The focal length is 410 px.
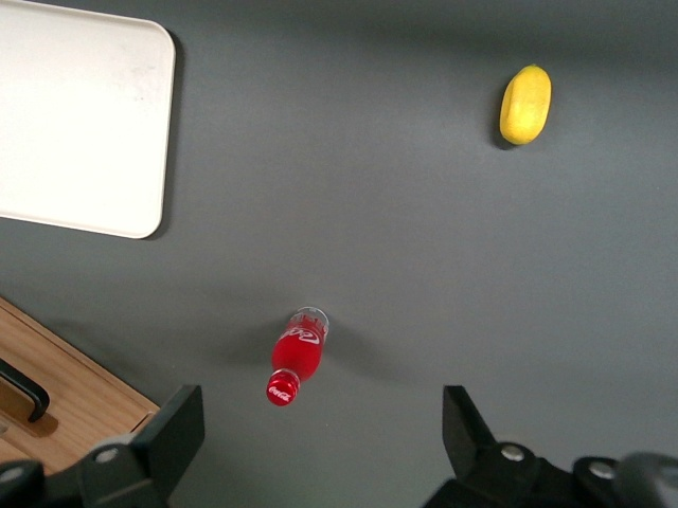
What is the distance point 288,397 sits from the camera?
37.9cm

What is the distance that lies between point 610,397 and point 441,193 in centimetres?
37.0

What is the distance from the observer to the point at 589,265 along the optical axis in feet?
1.74

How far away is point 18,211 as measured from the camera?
1.787ft

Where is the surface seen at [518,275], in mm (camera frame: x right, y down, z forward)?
(230, 28, 536)

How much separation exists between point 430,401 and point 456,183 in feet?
0.99

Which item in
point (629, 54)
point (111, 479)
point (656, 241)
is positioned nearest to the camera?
point (111, 479)

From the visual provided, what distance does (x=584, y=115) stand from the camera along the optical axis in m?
0.50

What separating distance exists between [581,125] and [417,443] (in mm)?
477

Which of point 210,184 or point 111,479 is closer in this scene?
point 111,479

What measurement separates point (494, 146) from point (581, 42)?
157mm

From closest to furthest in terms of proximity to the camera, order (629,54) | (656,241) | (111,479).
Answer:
(111,479) → (629,54) → (656,241)

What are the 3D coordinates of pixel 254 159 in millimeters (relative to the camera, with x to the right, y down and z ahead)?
(-115, -123, 526)

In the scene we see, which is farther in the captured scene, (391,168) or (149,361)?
(149,361)

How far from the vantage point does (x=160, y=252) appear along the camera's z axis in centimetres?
55.1

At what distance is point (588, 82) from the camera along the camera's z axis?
49.5cm

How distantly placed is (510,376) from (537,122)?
33.3cm

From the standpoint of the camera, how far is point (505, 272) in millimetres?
535

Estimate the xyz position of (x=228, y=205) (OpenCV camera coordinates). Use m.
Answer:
(-0.152, -0.064, 0.537)

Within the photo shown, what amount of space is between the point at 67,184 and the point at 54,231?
0.07 meters

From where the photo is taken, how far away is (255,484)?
60.1 cm

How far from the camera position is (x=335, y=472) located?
59.2cm

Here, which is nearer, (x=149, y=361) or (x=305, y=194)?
(x=305, y=194)
